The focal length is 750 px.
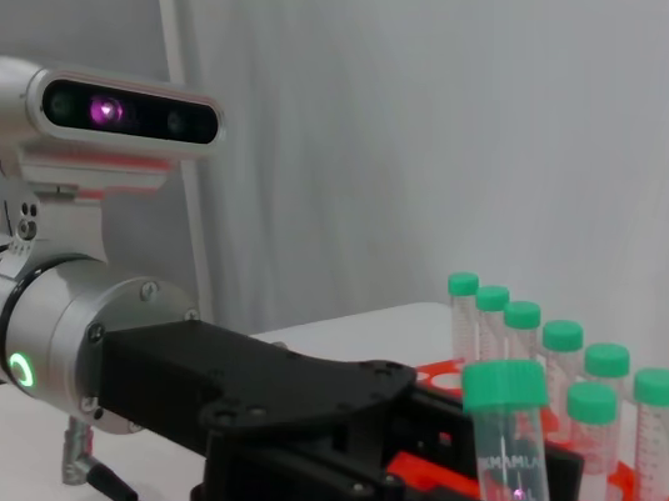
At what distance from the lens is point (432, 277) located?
2.709 feet

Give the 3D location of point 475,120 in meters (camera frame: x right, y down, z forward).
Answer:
(0.133, -0.122, 0.710)

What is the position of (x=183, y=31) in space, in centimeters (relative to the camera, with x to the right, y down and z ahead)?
(-29.8, -43.1, 149.4)

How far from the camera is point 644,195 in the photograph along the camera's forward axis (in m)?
0.550

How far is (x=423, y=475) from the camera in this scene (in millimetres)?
412

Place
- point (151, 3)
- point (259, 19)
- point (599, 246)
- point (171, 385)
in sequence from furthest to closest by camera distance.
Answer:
point (151, 3) → point (259, 19) → point (599, 246) → point (171, 385)

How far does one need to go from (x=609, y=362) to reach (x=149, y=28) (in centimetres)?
133.7

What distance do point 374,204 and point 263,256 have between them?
427 millimetres

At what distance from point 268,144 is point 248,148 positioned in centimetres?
8.8

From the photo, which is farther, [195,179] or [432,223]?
[195,179]

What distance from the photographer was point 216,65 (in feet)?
4.419

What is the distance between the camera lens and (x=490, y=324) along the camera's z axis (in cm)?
47.7

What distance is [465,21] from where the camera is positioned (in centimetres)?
70.0

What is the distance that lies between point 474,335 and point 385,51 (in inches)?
16.89

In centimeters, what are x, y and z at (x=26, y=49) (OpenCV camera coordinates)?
(-58.3, -38.2, 144.5)

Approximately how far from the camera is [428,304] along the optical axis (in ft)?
2.677

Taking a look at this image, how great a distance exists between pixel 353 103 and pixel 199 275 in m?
0.844

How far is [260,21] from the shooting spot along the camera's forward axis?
1132 mm

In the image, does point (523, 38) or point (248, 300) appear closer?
point (523, 38)

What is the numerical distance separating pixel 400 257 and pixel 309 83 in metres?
0.297

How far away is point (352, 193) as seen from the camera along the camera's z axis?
3.151 feet

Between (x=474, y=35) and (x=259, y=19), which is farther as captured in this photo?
(x=259, y=19)

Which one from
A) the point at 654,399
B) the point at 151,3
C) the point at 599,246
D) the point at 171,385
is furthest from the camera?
the point at 151,3
